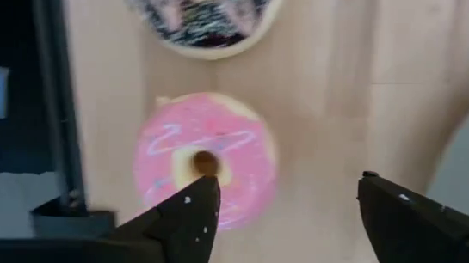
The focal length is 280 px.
- what's the forward distance to the pink donut near 204,121 from the fingertips along the gripper's axis
(a) 0.10 meters (b) 0.05 meters
- b
- Give me the in-plane correction for aiming the gripper at the pink donut near 204,121.
(a) left 0.04 meters, then up 0.01 meters (b) right 0.04 meters, then up 0.01 meters
- a
